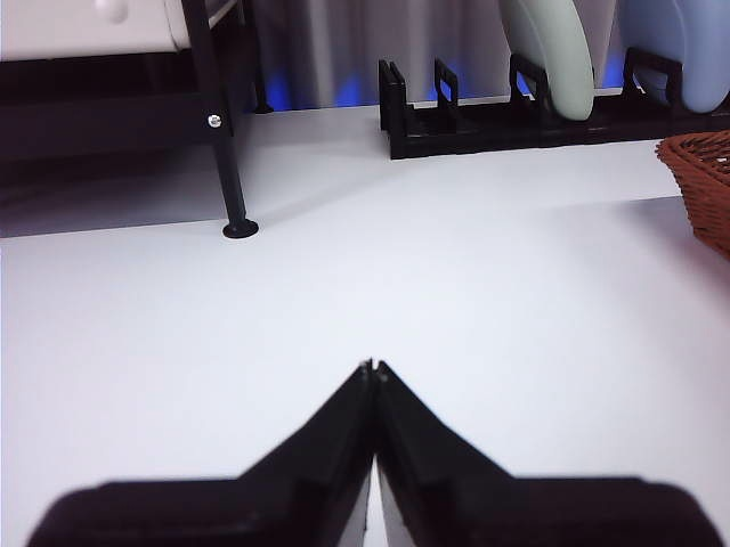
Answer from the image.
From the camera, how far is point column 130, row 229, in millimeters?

434 mm

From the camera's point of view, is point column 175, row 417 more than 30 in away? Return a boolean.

false

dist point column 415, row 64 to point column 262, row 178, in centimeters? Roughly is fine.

34 cm

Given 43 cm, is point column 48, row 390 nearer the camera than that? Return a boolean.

true

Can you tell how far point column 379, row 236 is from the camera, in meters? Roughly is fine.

0.41 m

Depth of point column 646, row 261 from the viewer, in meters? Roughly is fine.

0.36 m

